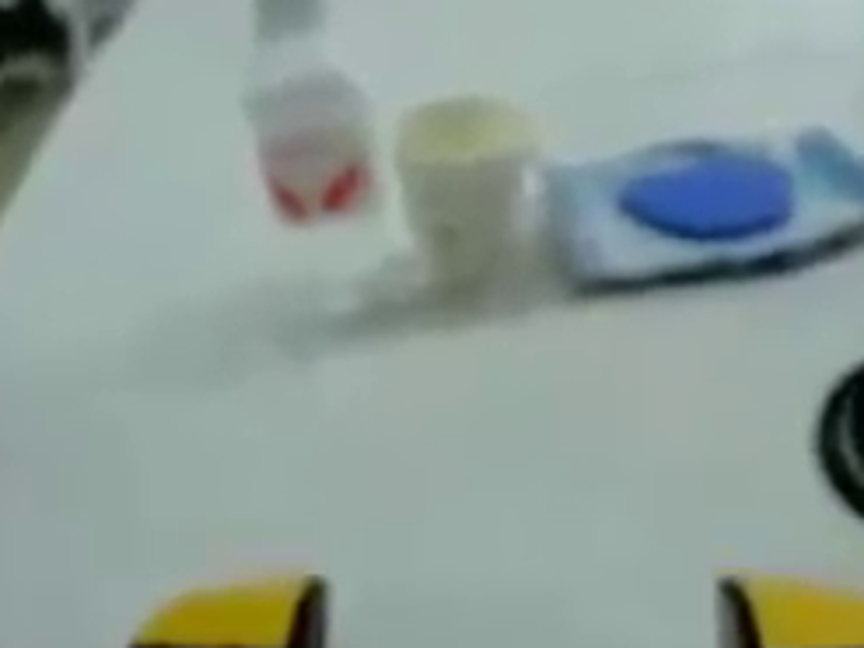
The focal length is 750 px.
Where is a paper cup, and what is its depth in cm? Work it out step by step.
Location: (466, 145)
Opposite edges: (465, 99), (465, 288)
Apparent size = 288 - 99 = 189 px
True size ≈ 9.7 cm
Distance from the camera = focal length · true size / apparent size = 750 · 9.7 / 189 = 38.5 cm
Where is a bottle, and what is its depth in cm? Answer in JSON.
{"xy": [313, 138], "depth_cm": 31.1}
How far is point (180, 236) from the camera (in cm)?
43.7
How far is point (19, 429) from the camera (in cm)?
31.3
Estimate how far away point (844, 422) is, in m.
0.300
